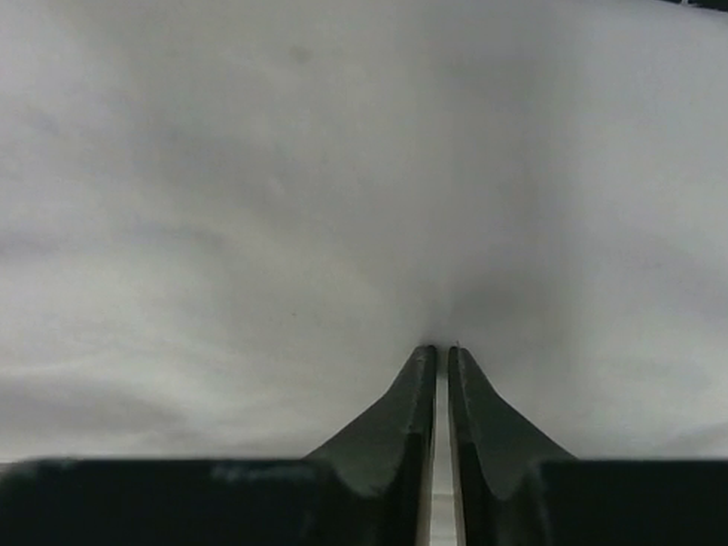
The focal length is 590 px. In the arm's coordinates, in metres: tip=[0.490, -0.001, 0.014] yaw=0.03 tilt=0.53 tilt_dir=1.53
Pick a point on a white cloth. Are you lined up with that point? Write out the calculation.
White cloth: pixel (264, 167)
Going straight down, the gripper lands at: (439, 358)
Error right in the image ≈ -0.040 m
Error up in the image ≈ 0.049 m
Image right, in the arm's axes = (cos(yaw), sin(yaw)) = (cos(0.03), sin(0.03)) = (1.000, 0.030)
Image up, in the arm's axes = (-sin(yaw), cos(yaw)) = (-0.030, 1.000)
Move = error right × image right + error up × image up = -0.040 × (1.000, 0.030) + 0.049 × (-0.030, 1.000) = (-0.041, 0.048) m
Goal = tip + move = (0.490, -0.001) + (-0.041, 0.048) = (0.449, 0.047) m
Length of the move = √((-0.041)² + 0.048²) = 0.063 m
Lined up (within 0.02 m)? 0.063 ≥ 0.02, so no
